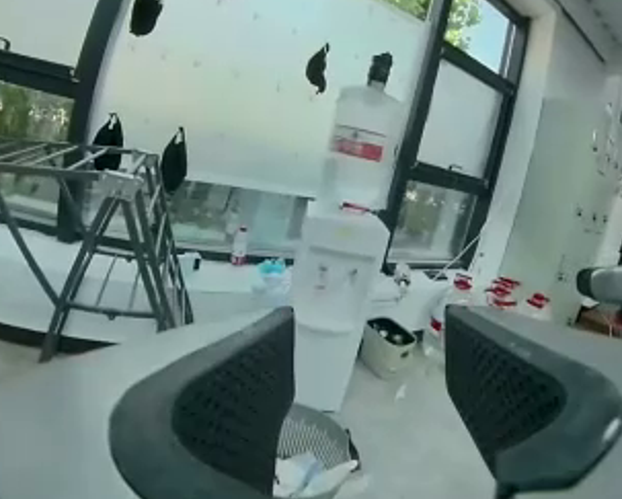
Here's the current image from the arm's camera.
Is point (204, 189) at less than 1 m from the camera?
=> No.
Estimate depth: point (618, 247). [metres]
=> 2.000 m.
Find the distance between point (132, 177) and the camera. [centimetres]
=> 65.7 cm.
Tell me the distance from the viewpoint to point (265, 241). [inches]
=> 67.7 in.
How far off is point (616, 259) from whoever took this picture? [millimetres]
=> 2048 mm.
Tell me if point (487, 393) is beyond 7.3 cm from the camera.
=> Yes.
